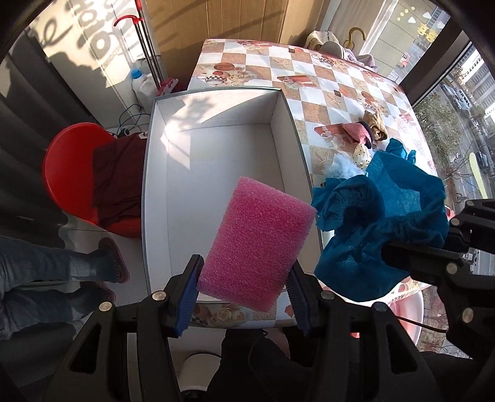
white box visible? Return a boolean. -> True
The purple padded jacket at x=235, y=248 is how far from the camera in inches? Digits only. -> Can't see any purple padded jacket
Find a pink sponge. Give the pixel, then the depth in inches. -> x=256, y=250, 3.9 in
